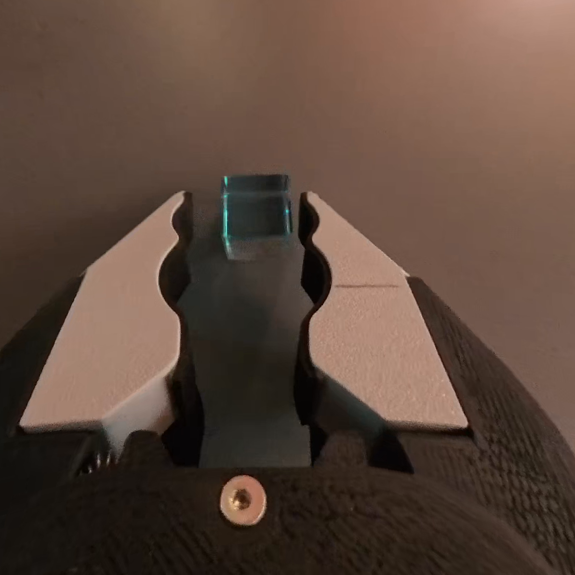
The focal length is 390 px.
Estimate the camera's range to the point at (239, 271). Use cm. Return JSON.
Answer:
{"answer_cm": 14.8}
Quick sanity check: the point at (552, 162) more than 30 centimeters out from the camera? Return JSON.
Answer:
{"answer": false}
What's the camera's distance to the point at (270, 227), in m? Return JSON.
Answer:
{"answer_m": 0.130}
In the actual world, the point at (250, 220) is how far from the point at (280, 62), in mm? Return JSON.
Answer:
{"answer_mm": 100}
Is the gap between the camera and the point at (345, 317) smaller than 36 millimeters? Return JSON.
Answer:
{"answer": false}
